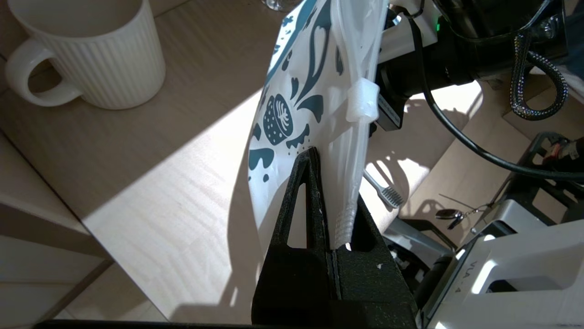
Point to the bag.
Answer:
(310, 92)

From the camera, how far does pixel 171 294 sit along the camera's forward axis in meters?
0.25

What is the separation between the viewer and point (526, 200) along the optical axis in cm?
52.3

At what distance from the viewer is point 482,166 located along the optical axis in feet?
4.32

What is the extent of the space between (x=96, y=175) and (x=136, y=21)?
5.40 inches

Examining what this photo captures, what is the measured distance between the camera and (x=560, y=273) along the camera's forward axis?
35.4 centimetres

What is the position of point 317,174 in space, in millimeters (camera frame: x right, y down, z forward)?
(9, 2, 106)

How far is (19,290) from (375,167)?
783mm

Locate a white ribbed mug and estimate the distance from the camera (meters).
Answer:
[91,50], 0.221 meters

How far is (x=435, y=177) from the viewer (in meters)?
1.24

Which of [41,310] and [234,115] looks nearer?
[234,115]

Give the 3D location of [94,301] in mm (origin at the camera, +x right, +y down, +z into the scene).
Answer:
(-587, 390, 873)

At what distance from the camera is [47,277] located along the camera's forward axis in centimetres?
68.5

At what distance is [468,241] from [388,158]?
0.31 metres

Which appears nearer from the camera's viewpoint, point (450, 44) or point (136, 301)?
point (450, 44)

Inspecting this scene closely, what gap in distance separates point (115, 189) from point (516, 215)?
0.59m

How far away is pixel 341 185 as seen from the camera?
0.297ft

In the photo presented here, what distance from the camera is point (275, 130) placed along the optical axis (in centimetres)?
17.8
